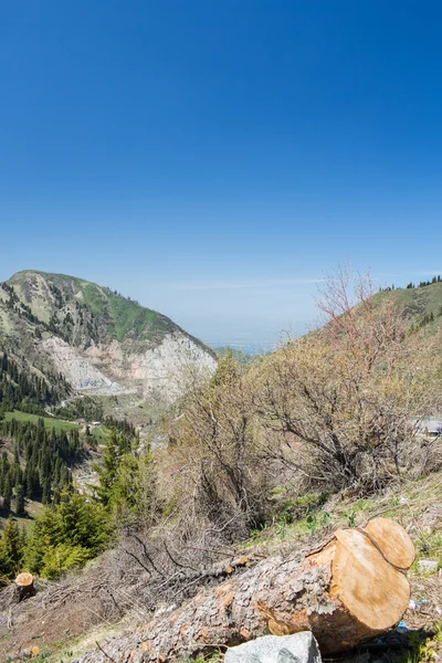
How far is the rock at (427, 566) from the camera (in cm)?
523.4
